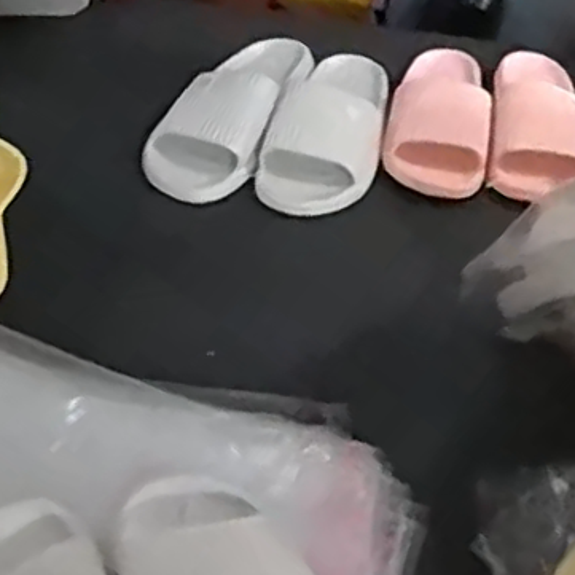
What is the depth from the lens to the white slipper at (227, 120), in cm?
95.3
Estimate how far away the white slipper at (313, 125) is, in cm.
93.1
